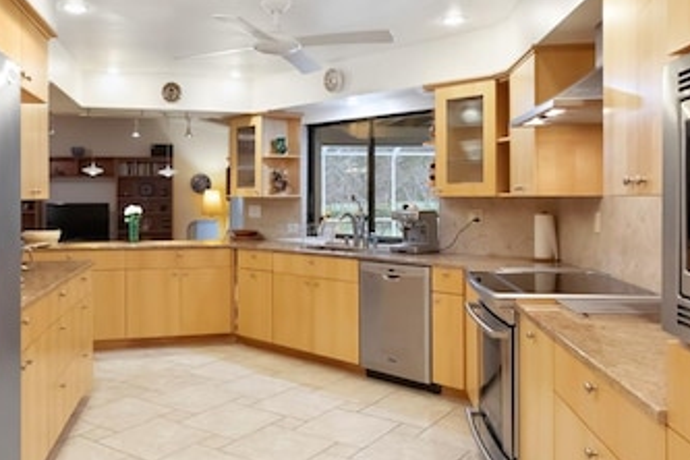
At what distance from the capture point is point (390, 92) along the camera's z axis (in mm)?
5082

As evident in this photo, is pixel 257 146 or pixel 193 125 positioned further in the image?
pixel 193 125

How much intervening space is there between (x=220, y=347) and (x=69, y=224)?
3628mm

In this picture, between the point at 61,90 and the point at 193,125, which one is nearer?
the point at 61,90

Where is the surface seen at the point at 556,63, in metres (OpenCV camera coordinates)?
(1.19, -0.94, 3.71)

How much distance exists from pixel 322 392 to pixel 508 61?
260 centimetres

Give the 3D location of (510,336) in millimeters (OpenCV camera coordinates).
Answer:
(656, 433, 2542)

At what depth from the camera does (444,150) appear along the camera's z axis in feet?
15.1

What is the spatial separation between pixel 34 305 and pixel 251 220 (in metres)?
3.99

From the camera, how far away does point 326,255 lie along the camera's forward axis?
4.99m

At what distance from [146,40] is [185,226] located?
12.9 ft

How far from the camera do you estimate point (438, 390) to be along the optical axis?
14.5 feet

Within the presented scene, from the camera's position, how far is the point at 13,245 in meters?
1.84

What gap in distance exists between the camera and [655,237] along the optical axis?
288 cm

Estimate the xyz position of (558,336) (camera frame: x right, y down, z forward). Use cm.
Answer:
(65, 33, 196)

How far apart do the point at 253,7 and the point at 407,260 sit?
2006 millimetres

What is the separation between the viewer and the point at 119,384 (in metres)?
4.38

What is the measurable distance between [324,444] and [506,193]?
6.64ft

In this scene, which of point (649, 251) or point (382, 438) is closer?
point (649, 251)

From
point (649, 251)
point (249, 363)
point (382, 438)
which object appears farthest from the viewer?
point (249, 363)

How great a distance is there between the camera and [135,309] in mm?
5448

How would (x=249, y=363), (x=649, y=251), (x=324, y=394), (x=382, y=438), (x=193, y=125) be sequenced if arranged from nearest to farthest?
(x=649, y=251), (x=382, y=438), (x=324, y=394), (x=249, y=363), (x=193, y=125)

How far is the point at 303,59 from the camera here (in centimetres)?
417
